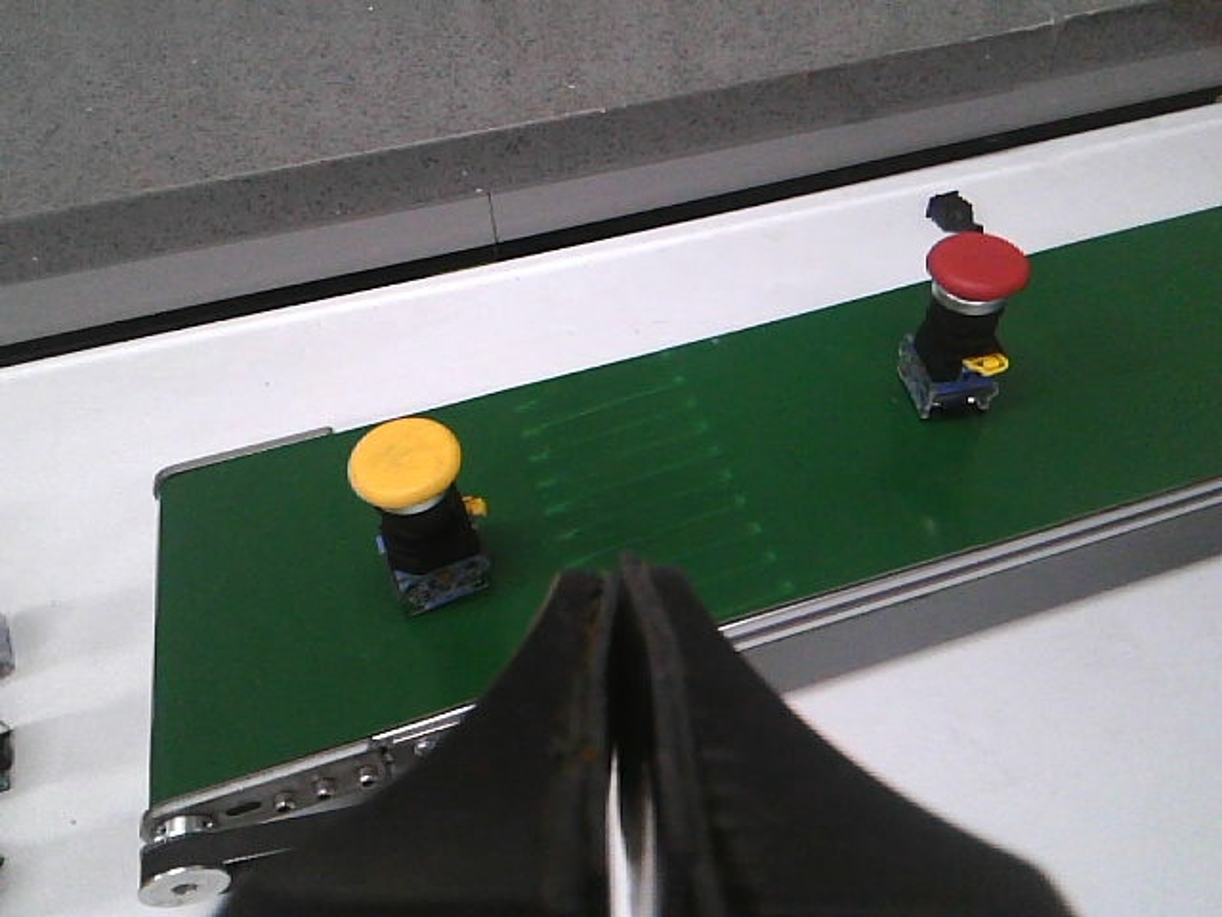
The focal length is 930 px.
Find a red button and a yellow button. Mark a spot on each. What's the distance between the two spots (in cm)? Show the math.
Red button: pixel (974, 266), depth ≈ 36.1 cm
Yellow button: pixel (405, 463), depth ≈ 31.3 cm
Offset in the image plane ≈ 22.0 cm
Depth offset = 36.1 − 31.3 = 4.8 cm
Straight-line distance = √(offset in the image plane² + depth offset²) = √(22.0² + 4.8²) = 22.5 cm
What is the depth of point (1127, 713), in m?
0.389
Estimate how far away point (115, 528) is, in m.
0.478
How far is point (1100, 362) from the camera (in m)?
0.426
